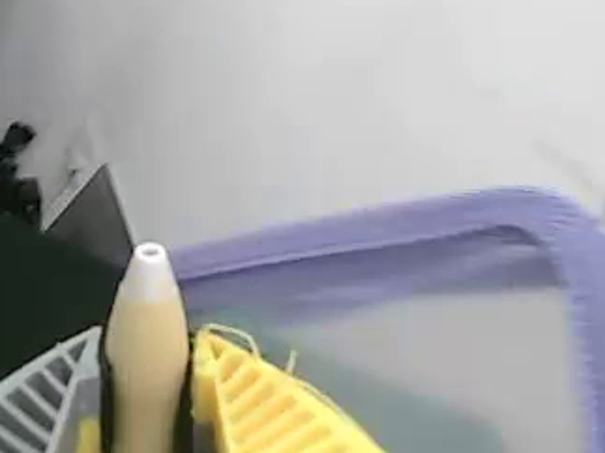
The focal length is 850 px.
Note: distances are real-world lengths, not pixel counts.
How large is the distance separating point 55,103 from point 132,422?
1665mm

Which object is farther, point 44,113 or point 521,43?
point 44,113

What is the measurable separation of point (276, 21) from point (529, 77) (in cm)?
47.3

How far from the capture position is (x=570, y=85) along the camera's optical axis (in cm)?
91.6

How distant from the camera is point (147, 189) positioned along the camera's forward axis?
139.3 cm

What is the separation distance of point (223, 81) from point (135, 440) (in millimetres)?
1252

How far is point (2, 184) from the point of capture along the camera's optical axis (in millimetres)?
1687

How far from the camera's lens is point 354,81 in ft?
3.747

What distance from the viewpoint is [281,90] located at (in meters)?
1.243

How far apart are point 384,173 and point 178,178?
16.24 inches

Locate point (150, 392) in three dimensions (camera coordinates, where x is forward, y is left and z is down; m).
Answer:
(0.124, 0.022, 0.024)

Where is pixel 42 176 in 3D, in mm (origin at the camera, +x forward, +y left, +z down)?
(1662, 521, -97)

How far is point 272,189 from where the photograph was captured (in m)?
1.184

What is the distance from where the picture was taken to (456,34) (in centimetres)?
104.9

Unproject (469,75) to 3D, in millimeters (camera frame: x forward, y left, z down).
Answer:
(1014, -192, -176)

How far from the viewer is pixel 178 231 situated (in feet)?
4.249

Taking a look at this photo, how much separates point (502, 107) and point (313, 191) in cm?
27.3

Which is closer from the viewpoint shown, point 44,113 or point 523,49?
point 523,49

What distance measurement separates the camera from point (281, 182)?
1175 mm

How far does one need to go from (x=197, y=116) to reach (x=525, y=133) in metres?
0.593
